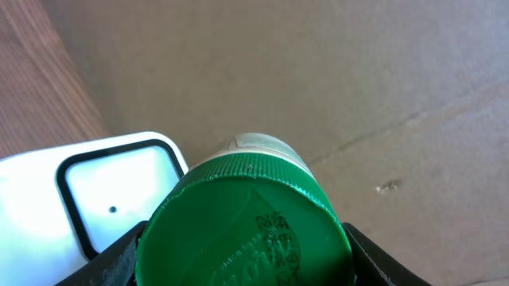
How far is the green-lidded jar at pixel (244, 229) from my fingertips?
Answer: 2.8 centimeters
